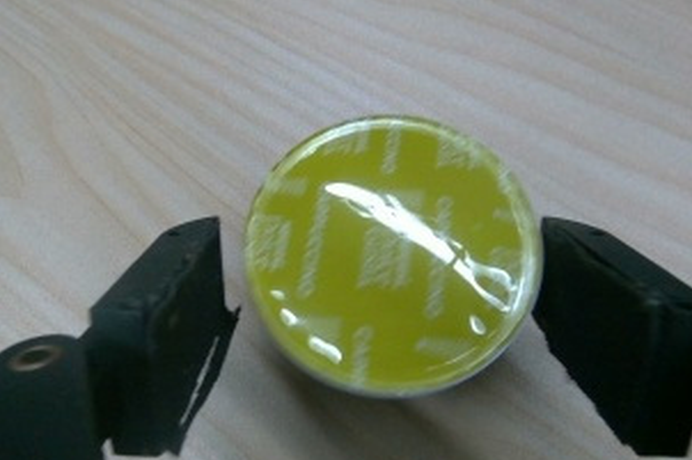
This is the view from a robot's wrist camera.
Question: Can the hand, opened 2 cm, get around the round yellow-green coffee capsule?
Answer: no

